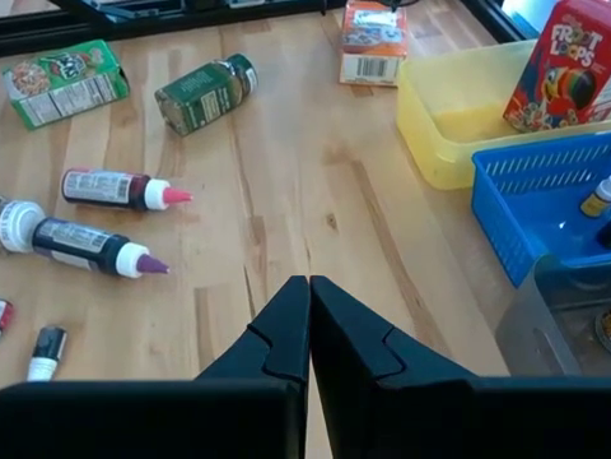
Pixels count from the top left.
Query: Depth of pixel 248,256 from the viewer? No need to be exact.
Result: Around 0.36 meters.
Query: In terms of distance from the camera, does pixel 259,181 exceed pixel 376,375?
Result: yep
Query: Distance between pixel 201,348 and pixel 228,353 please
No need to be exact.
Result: roughly 0.26 meters
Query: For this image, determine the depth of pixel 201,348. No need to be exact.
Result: It's 0.31 meters away.
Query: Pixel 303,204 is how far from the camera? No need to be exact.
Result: I'd say 0.39 meters.
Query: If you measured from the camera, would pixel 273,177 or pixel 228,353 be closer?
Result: Pretty sure it's pixel 228,353.
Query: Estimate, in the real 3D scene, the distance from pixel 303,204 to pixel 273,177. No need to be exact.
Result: Estimated: 0.05 meters.
